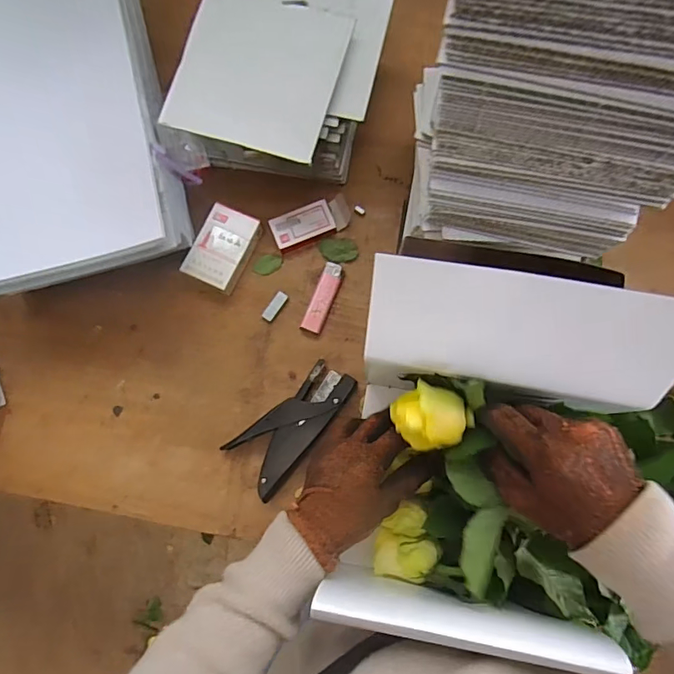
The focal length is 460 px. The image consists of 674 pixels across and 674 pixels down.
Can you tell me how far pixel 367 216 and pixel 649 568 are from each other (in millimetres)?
422

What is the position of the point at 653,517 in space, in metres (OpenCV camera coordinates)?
(0.200, 0.114, 0.277)

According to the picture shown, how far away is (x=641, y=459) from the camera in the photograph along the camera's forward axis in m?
0.406

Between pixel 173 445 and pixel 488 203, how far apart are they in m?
0.391

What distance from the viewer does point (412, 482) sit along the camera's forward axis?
400 mm

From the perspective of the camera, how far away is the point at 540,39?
23.1 centimetres

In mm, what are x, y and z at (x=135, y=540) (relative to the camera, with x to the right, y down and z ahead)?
(-562, 574, 1272)

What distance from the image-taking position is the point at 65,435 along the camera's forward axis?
516mm

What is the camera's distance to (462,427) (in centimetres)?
34.3

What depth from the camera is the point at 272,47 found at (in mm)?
490

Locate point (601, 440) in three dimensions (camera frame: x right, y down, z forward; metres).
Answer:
(0.174, 0.069, 0.294)

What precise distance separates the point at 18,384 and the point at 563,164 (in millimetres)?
574

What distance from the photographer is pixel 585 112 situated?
0.257m

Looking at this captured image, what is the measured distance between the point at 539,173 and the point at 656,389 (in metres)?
0.166

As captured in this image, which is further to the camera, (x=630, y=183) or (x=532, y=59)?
(x=630, y=183)

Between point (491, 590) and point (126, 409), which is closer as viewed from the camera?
point (491, 590)

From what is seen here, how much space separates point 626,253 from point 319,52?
1.297 ft

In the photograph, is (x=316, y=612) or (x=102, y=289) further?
(x=102, y=289)

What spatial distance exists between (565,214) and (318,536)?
315 mm

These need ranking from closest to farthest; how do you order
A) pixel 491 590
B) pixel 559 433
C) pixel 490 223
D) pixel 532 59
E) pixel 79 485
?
pixel 532 59
pixel 559 433
pixel 491 590
pixel 490 223
pixel 79 485

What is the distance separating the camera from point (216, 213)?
531 mm

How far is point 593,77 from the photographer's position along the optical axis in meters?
0.240

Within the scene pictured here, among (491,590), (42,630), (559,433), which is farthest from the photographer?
(42,630)
